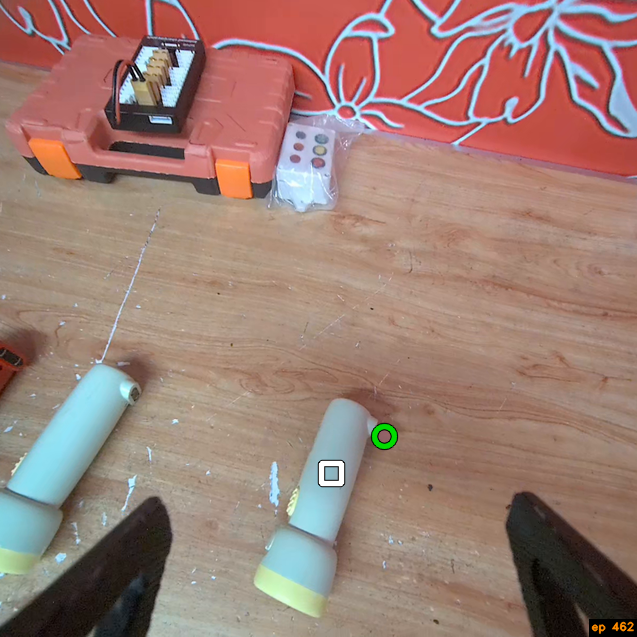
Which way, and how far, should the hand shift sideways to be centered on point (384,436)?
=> 0.033 m to the right
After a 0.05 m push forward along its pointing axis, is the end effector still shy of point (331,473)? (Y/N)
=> Y
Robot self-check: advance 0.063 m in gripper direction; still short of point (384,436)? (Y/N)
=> Y
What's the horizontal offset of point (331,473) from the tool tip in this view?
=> 0.007 m to the left
